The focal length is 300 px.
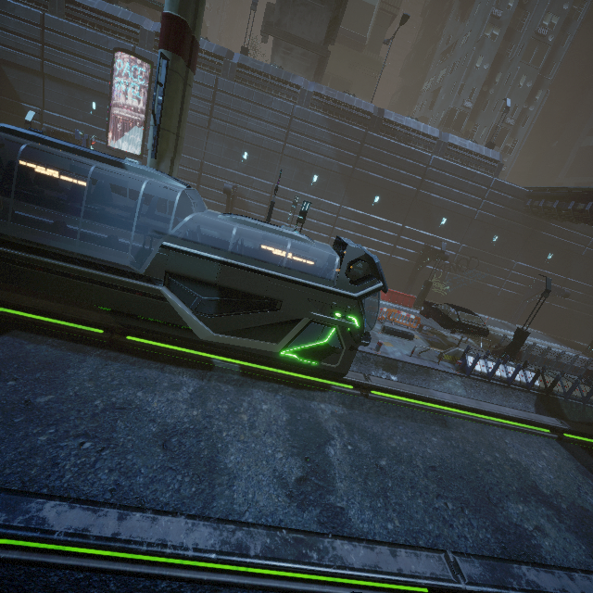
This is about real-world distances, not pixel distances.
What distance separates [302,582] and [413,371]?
10.5 meters

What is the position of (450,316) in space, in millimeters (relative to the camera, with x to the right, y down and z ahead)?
(9097, 1175, 17484)

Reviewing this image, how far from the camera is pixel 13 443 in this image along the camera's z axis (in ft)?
22.0

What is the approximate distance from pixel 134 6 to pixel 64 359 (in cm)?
4029

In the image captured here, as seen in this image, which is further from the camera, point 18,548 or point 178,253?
point 178,253

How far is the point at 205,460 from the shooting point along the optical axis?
25.3 ft

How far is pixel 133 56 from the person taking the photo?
20484 millimetres

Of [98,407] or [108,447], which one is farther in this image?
[98,407]

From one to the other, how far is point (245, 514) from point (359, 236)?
23581 mm

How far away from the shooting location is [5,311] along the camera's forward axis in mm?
10445

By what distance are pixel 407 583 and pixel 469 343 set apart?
17349 millimetres

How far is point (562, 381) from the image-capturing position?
1639 cm

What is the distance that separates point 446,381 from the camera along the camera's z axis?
1467 cm

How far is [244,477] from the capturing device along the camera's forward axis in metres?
7.60

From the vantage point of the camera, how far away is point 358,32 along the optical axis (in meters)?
35.4

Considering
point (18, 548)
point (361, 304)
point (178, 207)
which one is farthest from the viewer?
point (178, 207)

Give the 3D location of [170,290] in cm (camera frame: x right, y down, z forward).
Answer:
(-412, -20, 965)

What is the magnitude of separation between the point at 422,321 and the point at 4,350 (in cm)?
2202

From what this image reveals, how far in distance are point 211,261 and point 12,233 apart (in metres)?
5.59

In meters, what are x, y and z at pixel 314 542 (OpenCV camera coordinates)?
(0.36, 4.96, 5.97)

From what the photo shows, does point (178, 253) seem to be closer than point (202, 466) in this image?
No

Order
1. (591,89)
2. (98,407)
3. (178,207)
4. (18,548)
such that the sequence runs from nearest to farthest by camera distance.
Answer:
(18,548) → (98,407) → (178,207) → (591,89)

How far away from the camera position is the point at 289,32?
951 inches
